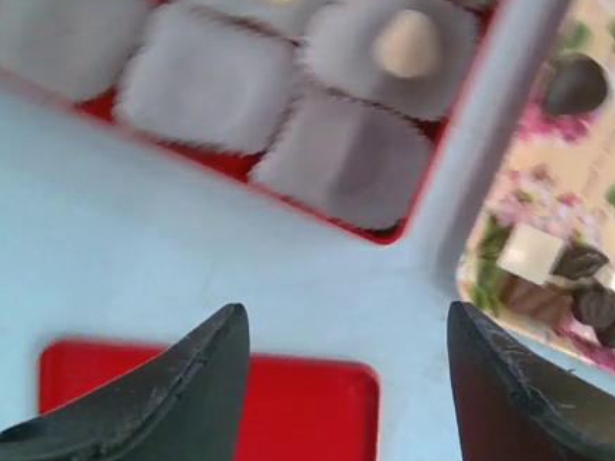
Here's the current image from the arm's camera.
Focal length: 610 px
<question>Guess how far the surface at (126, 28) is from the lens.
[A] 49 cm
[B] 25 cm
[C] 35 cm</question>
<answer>[C] 35 cm</answer>
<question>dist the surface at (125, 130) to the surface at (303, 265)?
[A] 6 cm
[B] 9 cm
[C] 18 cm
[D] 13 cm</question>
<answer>[D] 13 cm</answer>
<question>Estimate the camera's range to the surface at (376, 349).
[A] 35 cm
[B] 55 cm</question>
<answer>[A] 35 cm</answer>
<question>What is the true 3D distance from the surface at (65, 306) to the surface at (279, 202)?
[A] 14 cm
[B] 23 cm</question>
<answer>[A] 14 cm</answer>
